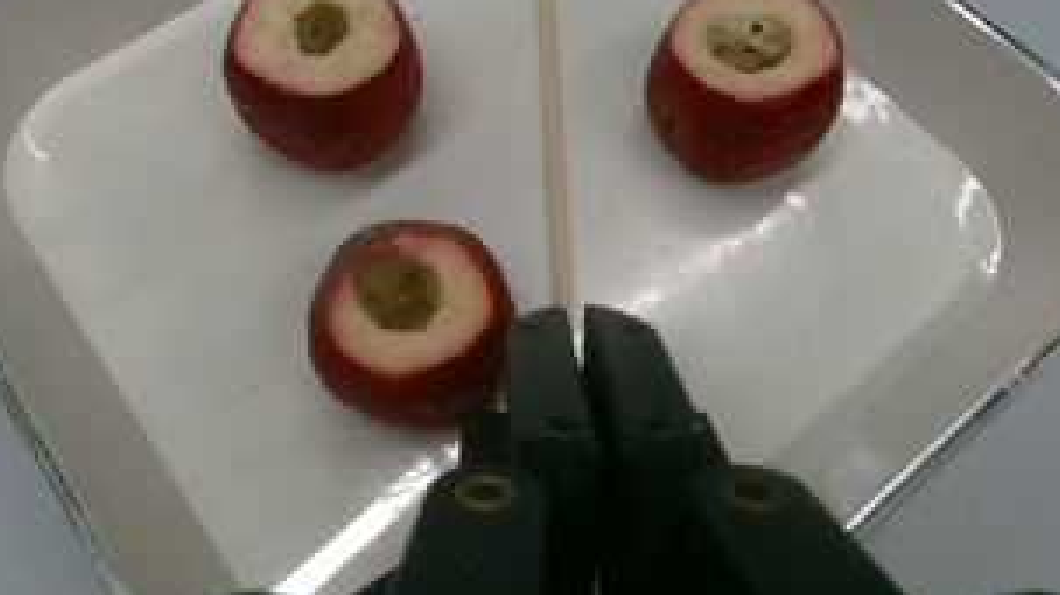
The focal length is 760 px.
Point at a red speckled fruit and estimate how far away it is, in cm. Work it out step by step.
Position in the image: (746, 57)
Edges: (648, 80), (841, 80)
Size in pixels = 841 - 648 = 193 px
Actual size ≈ 2.8 cm
Distance = focal length * actual size / size in pixels = 760 * 2.8 / 193 = 11.0 cm
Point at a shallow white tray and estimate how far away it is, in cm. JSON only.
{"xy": [858, 288], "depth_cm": 12.2}
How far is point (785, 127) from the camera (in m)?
0.113
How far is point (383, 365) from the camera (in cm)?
9.9
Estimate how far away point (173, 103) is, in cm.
13.8
